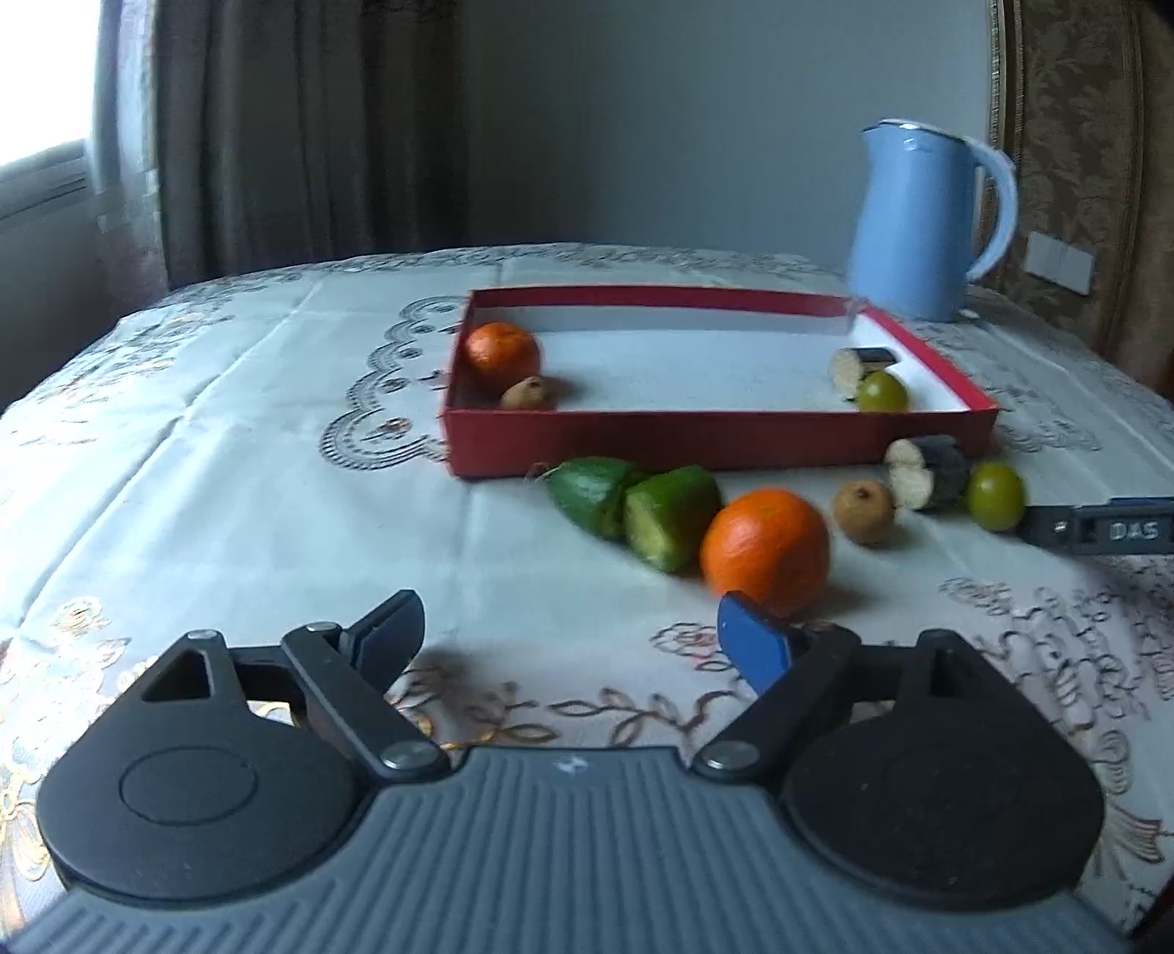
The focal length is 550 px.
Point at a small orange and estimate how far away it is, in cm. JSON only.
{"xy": [503, 356], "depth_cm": 28.6}
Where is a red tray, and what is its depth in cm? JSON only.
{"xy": [715, 379], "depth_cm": 33.4}
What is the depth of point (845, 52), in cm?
84.6
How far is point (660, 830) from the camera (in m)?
0.05
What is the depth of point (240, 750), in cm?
5.4
